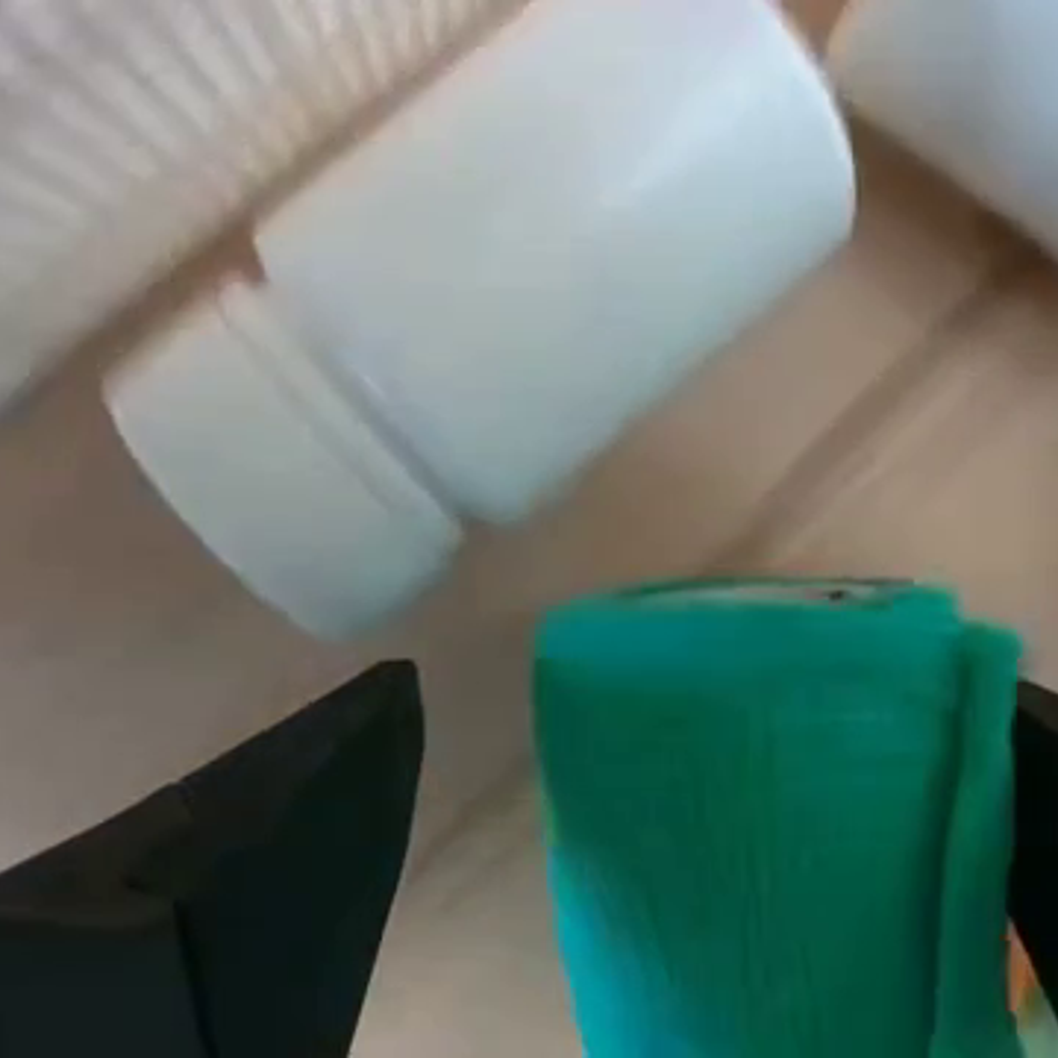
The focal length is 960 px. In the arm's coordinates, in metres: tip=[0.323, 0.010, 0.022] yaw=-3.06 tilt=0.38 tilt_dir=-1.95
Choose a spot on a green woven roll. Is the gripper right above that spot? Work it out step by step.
Green woven roll: pixel (786, 809)
Spot straight below the gripper: (689, 705)
Error right in the image ≈ 0.003 m
Error up in the image ≈ -0.005 m
Image right, in the arm's axes = (cos(yaw), sin(yaw)) = (cos(-3.06), sin(-3.06)) = (-0.997, -0.082)
Image up, in the arm's axes = (-sin(yaw), cos(yaw)) = (0.082, -0.997)
Move = error right × image right + error up × image up = 0.003 × (-0.997, -0.082) + (-0.005) × (0.082, -0.997) = (-0.003, 0.005) m
New position = tip + move = (0.323, 0.010) + (-0.003, 0.005) = (0.320, 0.015) m
Distance to move = √((-0.003)² + 0.005²) = 0.006 m
Lined up (within 0.02 m)? 0.006 < 0.02, so yes
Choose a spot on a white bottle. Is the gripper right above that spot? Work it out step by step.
White bottle: pixel (509, 295)
Spot straight below the gripper: (689, 705)
Error right in the image ≈ -0.022 m
Error up in the image ≈ 0.043 m
Image right, in the arm's axes = (cos(yaw), sin(yaw)) = (cos(-3.06), sin(-3.06)) = (-0.997, -0.082)
Image up, in the arm's axes = (-sin(yaw), cos(yaw)) = (0.082, -0.997)
Move = error right × image right + error up × image up = -0.022 × (-0.997, -0.082) + 0.043 × (0.082, -0.997) = (0.025, -0.041) m
New position = tip + move = (0.323, 0.010) + (0.025, -0.041) = (0.348, -0.031) m
Distance to move = √(0.025² + (-0.041)²) = 0.048 m
Lined up (within 0.02 m)? 0.048 ≥ 0.02, so no
